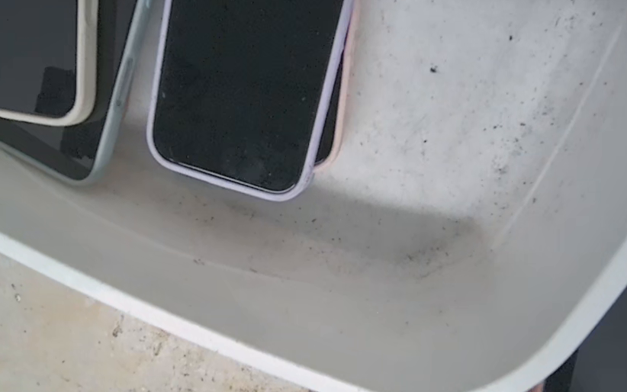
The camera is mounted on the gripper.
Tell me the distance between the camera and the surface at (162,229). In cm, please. roughly 23.1 centimetres
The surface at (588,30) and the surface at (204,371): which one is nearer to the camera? the surface at (588,30)
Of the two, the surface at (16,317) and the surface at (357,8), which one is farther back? the surface at (16,317)
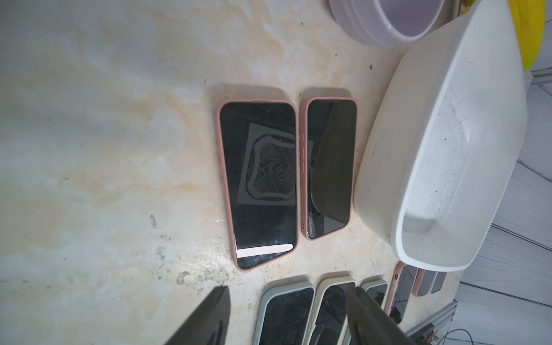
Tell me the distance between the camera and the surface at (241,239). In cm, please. roughly 18.3 centimetres
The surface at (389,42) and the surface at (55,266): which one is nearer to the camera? the surface at (55,266)
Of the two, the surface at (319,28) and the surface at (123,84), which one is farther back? the surface at (319,28)
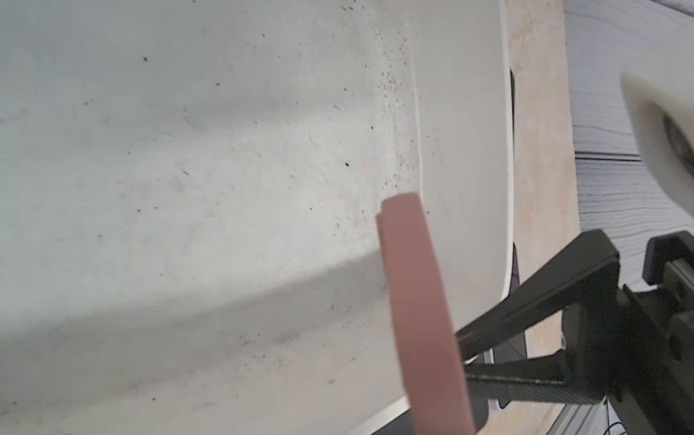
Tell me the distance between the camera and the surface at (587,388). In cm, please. roughly 17.3 centimetres
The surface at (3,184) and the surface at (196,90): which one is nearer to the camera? the surface at (3,184)
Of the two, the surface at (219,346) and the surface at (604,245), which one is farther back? the surface at (219,346)
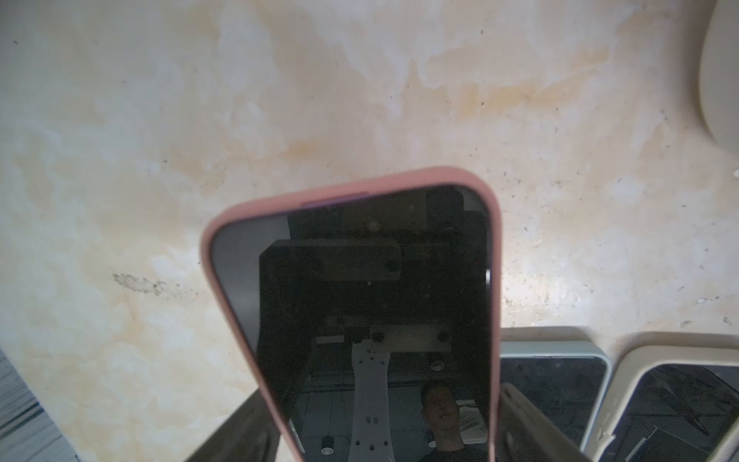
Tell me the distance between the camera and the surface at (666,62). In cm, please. roughly 10.0 centimetres
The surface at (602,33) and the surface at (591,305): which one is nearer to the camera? the surface at (602,33)
